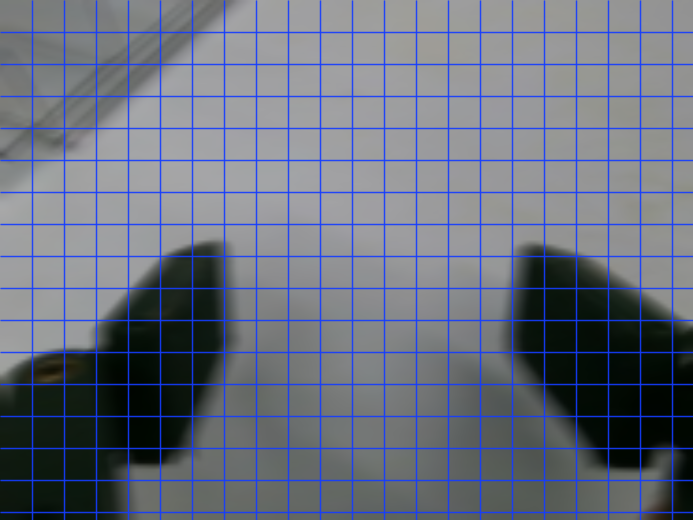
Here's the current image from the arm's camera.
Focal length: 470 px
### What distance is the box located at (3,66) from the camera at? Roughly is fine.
177 mm.

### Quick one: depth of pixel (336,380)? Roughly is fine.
114 mm.

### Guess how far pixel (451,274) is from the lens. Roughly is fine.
133 mm.

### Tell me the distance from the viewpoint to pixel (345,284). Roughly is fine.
129 mm.

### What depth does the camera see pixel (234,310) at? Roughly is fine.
123 mm.

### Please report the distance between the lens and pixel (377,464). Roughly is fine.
104 mm.

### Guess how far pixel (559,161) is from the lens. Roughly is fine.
159 mm.

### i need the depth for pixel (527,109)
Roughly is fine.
174 mm.

